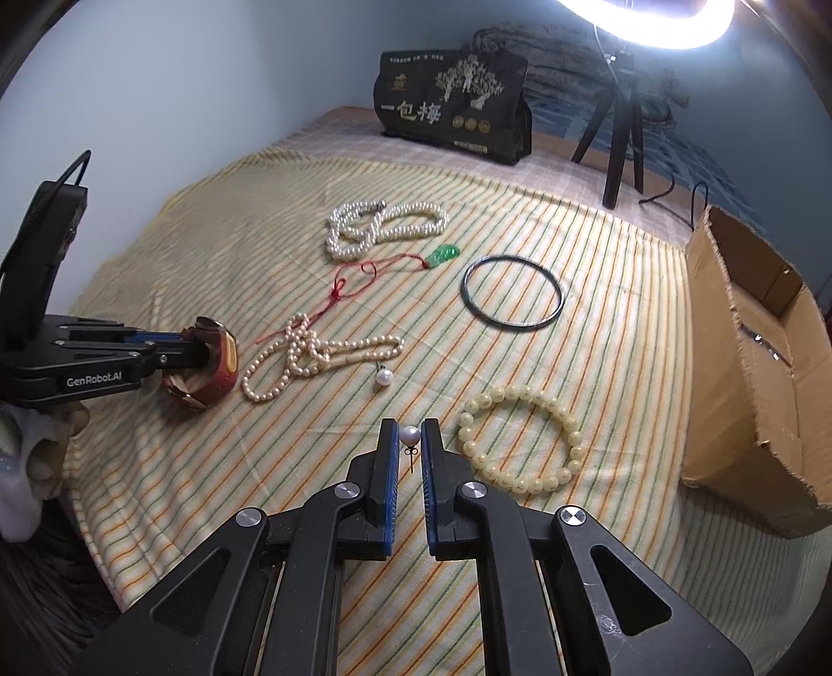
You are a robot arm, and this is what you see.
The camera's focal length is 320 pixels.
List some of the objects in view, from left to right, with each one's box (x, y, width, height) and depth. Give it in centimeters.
1. white pearl necklace: [241, 313, 163, 90], 18.3 cm
2. white pearl necklace: [326, 200, 124, 61], 25.1 cm
3. black packaging bag: [373, 50, 158, 115], 30.9 cm

